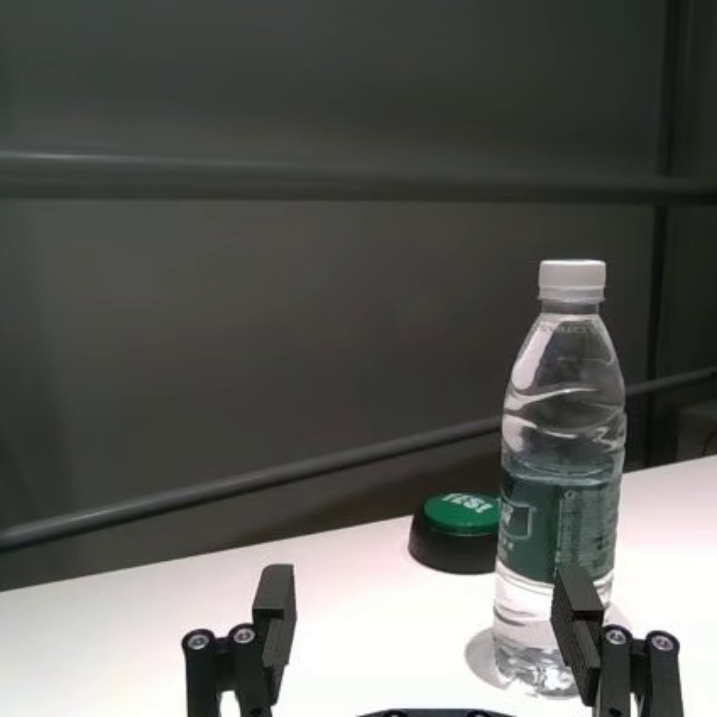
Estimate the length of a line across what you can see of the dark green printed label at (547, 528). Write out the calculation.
Actual size ≈ 5.7 cm
Edges: (500, 525), (615, 533)
Size in the image = sqrt((615 - 500)^2 + (533 - 525)^2) = 115 px
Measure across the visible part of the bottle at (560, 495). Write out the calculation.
Actual size ≈ 21.9 cm
Edges: (551, 693), (571, 261)
Size in the image = sqrt((571 - 551)^2 + (693 - 261)^2) = 432 px
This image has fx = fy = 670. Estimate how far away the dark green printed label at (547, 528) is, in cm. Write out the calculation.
Distance from the camera = focal length * actual size / size in the image = 670 * 5.7 / 115 = 33.2 cm
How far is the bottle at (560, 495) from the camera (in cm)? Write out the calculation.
Distance from the camera = focal length * actual size / size in the image = 670 * 21.9 / 432 = 34.0 cm
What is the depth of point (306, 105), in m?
0.883
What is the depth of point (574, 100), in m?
1.094
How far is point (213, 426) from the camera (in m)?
0.918
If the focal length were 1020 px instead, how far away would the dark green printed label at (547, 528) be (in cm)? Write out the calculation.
Distance from the camera = focal length * actual size / size in the image = 1020 * 5.7 / 115 = 50.6 cm
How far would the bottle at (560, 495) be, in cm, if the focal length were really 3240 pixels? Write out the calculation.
Distance from the camera = focal length * actual size / size in the image = 3240 * 21.9 / 432 = 164.2 cm
